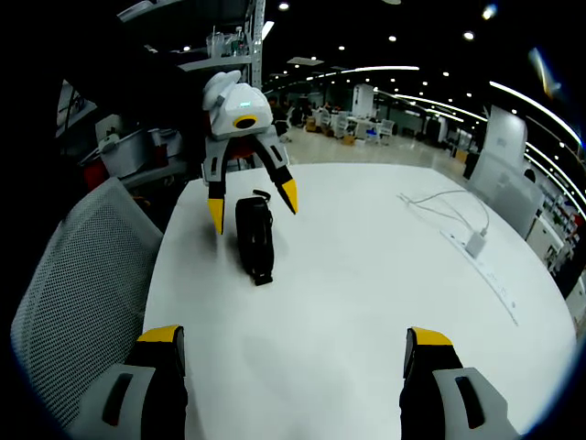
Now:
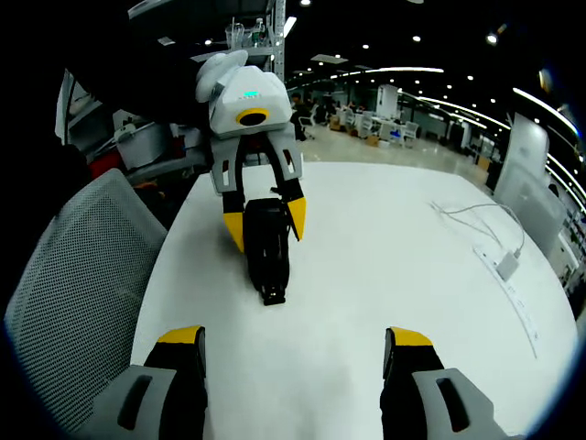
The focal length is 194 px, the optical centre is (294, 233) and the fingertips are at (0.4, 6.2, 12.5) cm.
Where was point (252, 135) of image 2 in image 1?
[242, 137]
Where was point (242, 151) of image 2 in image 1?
[229, 151]
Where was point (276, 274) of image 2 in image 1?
[264, 258]
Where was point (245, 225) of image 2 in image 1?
[237, 218]
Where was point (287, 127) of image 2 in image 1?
[270, 129]
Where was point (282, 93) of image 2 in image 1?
[266, 104]
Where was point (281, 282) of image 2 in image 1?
[268, 265]
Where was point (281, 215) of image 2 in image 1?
[265, 209]
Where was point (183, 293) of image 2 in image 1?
[182, 289]
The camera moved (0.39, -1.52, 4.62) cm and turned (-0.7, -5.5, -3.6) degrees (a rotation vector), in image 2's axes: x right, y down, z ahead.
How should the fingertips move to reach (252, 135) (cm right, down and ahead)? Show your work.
Match in image 1: (242, 137)
Lens distortion: too large to triangulate
Estimated depth ≈ 19.7 cm
Right of the camera ≈ -4.8 cm
Down from the camera ≈ -11.2 cm
From the fingertips = (right, down, depth) - fingertips = (-4.8, -11.2, 19.7) - (0.4, 6.2, 12.5) = (-5.2, -17.4, 7.2) cm
Between the fingers? no
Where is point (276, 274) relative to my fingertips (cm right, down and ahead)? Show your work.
Match in image 1: (264, 258)
Lens distortion: small
With the camera's turn undone = (264, 258) rotated by (0.7, 5.5, 3.6) degrees = (281, 254)
Parallax in y = 254 - 274 = -20 px
Pixels from centre = 254 - 233 = 21 px
Depth = (focal length * move down - pixels from centre * move ahead) / parallax = (194 * (-1.52) - 21 * 4.62) / (-20) = (-294.88 - 97.02) / (-20) = -391.9 / (-20) = 19.6 cm
Right of the camera = (x - centre x) * depth / focal length = (276 - 294) * 19.6 / 194 = -1.8 cm
Down from the camera = (y - centre y) * depth / focal length = (274 - 233) * 19.6 / 194 = 4.1 cm
From the fingertips = (right, down, depth) - fingertips = (-1.8, 4.1, 19.6) - (0.4, 6.2, 12.5) = (-2.2, -2.1, 7.1) cm
Between the fingers? no
